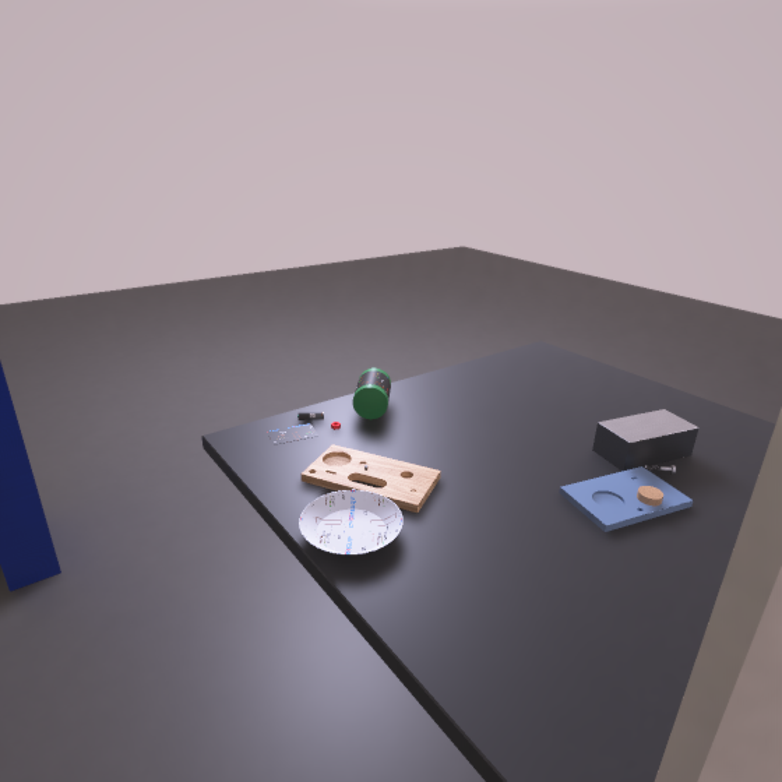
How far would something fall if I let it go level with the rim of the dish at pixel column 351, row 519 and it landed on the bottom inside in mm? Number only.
19
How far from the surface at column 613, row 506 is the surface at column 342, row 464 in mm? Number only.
437
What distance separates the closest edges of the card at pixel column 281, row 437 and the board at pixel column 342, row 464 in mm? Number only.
62
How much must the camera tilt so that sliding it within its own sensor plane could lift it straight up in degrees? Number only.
24
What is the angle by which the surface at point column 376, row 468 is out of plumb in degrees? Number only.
90
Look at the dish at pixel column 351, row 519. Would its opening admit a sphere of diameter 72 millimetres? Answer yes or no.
yes
